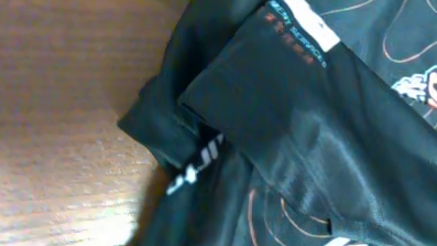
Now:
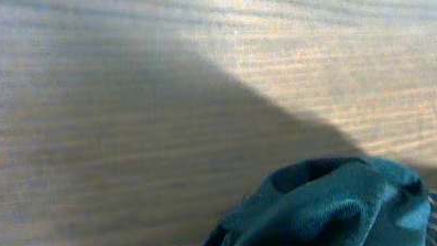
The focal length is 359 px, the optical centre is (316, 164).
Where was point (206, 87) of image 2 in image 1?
out of view
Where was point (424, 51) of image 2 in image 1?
out of view
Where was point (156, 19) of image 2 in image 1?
out of view
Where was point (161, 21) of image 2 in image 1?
out of view
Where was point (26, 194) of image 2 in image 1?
out of view
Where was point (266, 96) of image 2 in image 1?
out of view
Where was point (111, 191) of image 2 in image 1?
out of view
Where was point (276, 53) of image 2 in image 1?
out of view
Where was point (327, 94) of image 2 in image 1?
out of view
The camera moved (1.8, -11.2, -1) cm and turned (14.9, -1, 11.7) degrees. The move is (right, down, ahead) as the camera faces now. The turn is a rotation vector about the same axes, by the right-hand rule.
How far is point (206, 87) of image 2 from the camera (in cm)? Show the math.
In image 1: out of view, so can't triangulate
Depth ≈ 22.8 cm
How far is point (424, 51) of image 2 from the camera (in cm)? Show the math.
In image 1: out of view, so can't triangulate
Depth ≈ 33.2 cm
